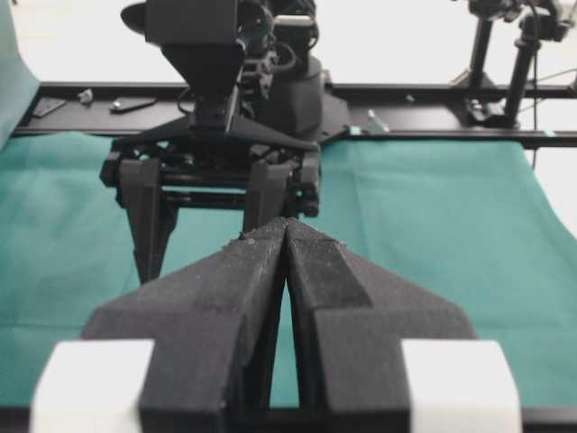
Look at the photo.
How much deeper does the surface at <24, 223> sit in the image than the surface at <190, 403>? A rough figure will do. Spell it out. forty-nine centimetres
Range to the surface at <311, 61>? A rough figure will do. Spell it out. sixty-five centimetres
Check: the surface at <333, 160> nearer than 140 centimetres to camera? yep
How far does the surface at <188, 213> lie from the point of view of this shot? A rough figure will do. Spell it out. fifty-five centimetres
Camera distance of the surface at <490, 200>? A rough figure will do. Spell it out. fifty-nine centimetres
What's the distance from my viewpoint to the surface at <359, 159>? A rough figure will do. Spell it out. sixty-four centimetres
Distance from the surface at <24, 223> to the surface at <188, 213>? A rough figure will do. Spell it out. fifteen centimetres
